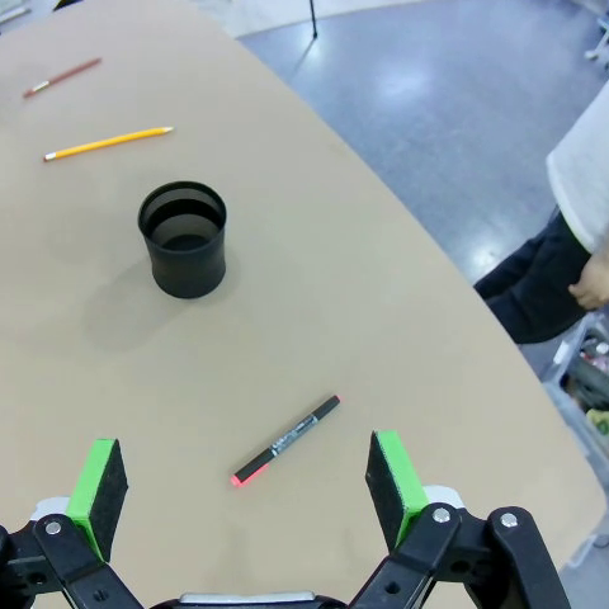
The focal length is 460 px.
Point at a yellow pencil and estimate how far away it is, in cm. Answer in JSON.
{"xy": [160, 130], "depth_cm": 58.3}
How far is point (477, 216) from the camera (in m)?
1.748
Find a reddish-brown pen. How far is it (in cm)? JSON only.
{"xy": [93, 62], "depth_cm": 65.1}
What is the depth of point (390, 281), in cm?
50.9
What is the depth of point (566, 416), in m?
1.248
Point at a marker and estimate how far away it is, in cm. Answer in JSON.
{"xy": [259, 463], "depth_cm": 42.0}
